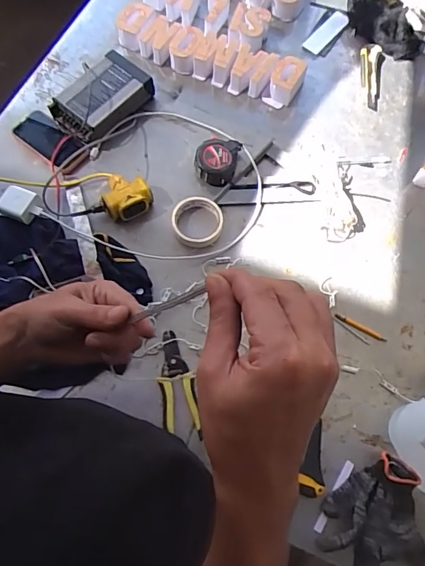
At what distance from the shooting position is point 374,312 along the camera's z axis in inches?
30.55

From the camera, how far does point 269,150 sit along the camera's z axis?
0.882 meters

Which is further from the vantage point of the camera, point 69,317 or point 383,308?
point 383,308

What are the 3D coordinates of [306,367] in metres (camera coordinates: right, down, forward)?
(0.048, 0.043, 0.229)

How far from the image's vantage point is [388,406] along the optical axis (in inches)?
28.49

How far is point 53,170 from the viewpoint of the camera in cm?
86.6

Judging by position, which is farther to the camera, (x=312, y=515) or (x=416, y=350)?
(x=416, y=350)

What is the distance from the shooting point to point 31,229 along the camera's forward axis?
2.628 feet

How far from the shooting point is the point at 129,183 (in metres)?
0.824

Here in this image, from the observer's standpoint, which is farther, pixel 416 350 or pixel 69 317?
pixel 416 350

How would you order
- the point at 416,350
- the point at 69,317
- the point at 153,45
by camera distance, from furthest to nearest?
the point at 153,45
the point at 416,350
the point at 69,317

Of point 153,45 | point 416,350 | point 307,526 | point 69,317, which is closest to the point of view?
point 69,317

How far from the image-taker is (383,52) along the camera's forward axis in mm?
1007

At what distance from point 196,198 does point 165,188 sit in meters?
0.068

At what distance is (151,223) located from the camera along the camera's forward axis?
829 millimetres

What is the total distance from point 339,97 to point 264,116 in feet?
0.548

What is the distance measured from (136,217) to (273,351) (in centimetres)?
63.7

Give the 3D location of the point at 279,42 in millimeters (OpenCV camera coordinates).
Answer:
(153, -546, 1026)

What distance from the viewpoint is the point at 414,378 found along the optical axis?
2.425 ft

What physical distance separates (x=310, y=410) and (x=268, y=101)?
0.838 meters

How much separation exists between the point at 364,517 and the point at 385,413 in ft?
0.515

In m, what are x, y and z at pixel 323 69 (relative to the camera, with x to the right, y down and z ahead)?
(0.244, -0.472, 0.995)

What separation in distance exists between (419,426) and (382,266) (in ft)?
0.918
